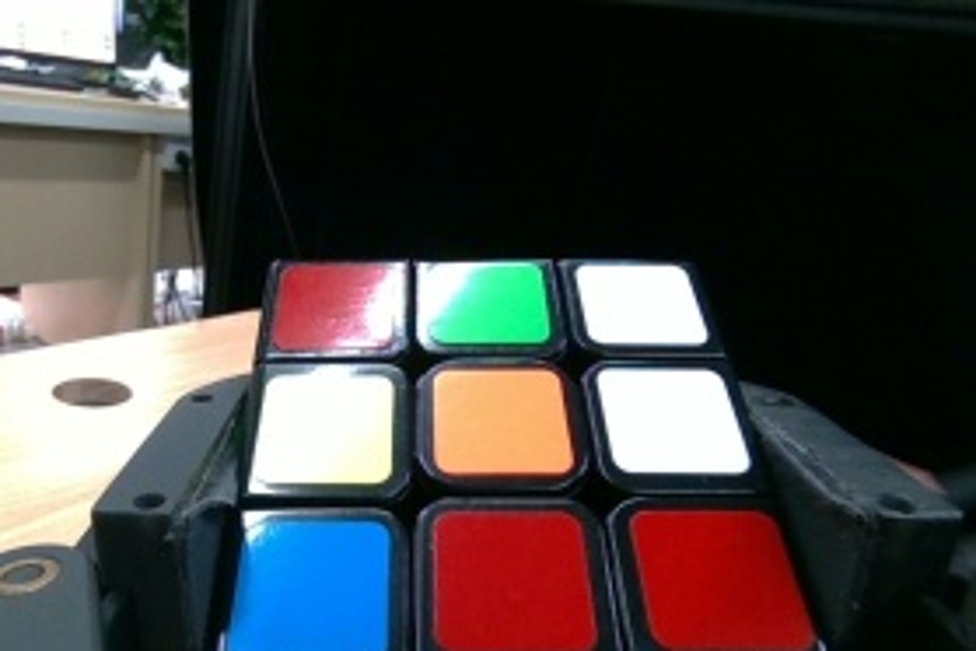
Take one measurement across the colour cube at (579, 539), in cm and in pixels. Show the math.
True size ≈ 6.1 cm
Opposite edges: (239, 539), (785, 539)
Size in the image = 785 - 239 = 546 px
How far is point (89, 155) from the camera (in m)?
1.690
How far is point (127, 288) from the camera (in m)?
1.889
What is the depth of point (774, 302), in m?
1.079
